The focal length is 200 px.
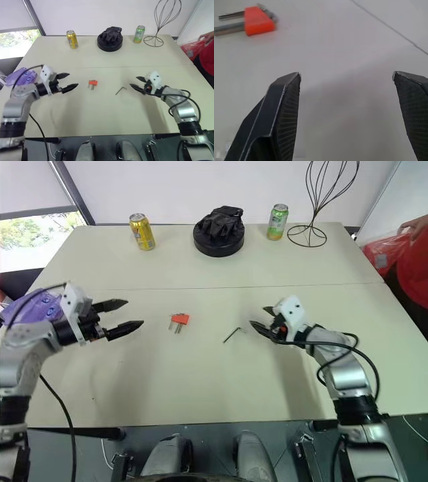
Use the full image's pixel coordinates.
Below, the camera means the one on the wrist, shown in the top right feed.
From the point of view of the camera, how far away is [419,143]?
0.077m

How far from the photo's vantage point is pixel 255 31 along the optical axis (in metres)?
0.198

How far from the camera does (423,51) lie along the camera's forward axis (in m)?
0.196

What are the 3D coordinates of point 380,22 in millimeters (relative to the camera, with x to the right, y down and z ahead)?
(67, -65, 223)

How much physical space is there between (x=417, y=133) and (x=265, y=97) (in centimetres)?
5.9

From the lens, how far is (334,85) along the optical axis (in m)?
0.147

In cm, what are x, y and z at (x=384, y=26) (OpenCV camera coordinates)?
(7.1, -6.1, 22.0)

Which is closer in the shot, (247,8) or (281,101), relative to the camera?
(281,101)

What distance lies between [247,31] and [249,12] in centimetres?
3.0

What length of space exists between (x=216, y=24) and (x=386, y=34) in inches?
7.10

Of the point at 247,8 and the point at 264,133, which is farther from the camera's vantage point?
the point at 247,8

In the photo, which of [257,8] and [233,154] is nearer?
[233,154]

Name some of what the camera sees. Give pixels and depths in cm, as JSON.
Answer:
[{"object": "holder", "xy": [254, 20], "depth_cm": 20.0}]

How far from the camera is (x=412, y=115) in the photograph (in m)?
0.082

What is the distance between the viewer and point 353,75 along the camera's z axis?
15.9cm

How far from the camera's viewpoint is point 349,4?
245mm

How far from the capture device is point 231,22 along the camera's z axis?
209 mm

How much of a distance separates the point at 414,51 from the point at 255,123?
0.179m
